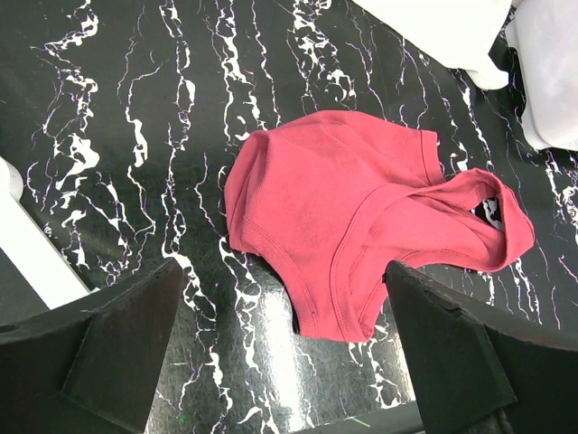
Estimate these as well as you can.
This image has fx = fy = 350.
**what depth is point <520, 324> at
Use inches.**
3.0

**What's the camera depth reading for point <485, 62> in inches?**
18.7

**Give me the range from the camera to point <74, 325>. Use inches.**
3.0

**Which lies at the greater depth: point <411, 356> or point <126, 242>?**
point <126, 242>

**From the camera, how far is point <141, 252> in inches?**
13.2

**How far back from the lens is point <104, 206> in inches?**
13.2

